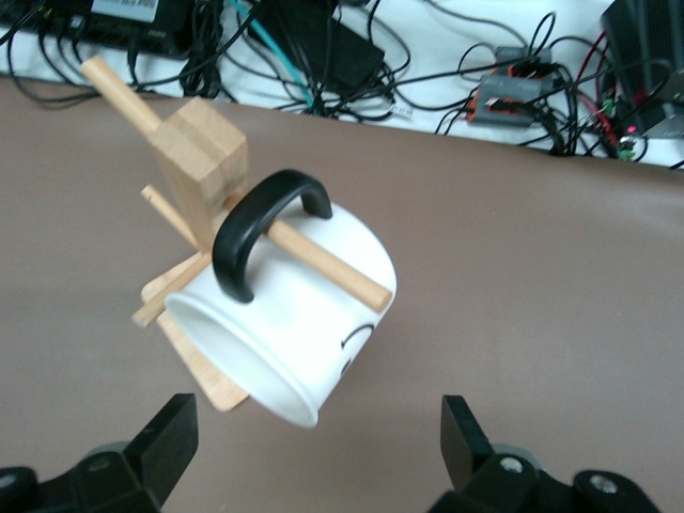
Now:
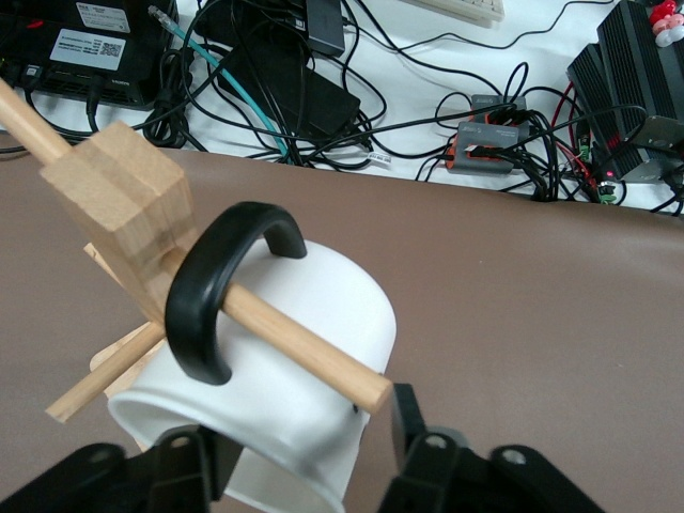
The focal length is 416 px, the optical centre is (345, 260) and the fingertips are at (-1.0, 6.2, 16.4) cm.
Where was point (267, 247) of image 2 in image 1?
[302, 205]
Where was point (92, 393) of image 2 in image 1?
[163, 305]
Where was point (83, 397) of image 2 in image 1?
[157, 307]
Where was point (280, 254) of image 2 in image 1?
[311, 213]
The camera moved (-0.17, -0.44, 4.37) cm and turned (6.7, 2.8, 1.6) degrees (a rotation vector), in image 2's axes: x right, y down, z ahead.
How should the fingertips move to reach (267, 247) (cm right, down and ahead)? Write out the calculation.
Same point in image 1: (302, 205)
Lens distortion: small
With the camera's turn undone = (302, 205) rotated by (-6.7, -2.8, -1.6) degrees = (281, 255)
Shift in x = 281 - 267 = 14 px
Pixels from centre = 281 - 345 = -64 px
Depth = (focal length * move right - pixels from centre * move ahead) / shift = (416 * (-0.17) - (-64) * 4.37) / 14 = (-70.72 - (-279.68)) / 14 = 208.96 / 14 = 14.9 cm
Right of the camera = (x - centre x) * depth / focal length = (267 - 345) * 14.9 / 416 = -2.8 cm
Down from the camera = (y - centre y) * depth / focal length = (247 - 260) * 14.9 / 416 = -0.5 cm
Offset = (right, down, depth) - fingertips = (-2.8, -0.5, 14.9) - (-1.0, 6.2, 16.4) = (-1.8, -6.7, -1.5) cm
Would the fingertips close on that exact spot? no
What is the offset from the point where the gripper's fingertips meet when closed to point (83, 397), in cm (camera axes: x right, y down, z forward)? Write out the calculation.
Same point in image 1: (157, 307)
Lens distortion: small
With the camera's turn undone = (157, 307) rotated by (-6.7, -2.8, -1.6) degrees = (130, 365)
Shift in x = 130 - 83 = 47 px
Pixels from centre = 130 - 345 = -215 px
Depth = (focal length * move right - pixels from centre * move ahead) / shift = (416 * (-0.17) - (-215) * 4.37) / 47 = (-70.72 - (-939.55)) / 47 = 868.83 / 47 = 18.5 cm
Right of the camera = (x - centre x) * depth / focal length = (83 - 345) * 18.5 / 416 = -11.7 cm
Down from the camera = (y - centre y) * depth / focal length = (397 - 260) * 18.5 / 416 = 6.1 cm
Offset = (right, down, depth) - fingertips = (-11.7, 6.1, 18.5) - (-1.0, 6.2, 16.4) = (-10.7, -0.1, 2.1) cm
Would the fingertips close on that exact spot? no
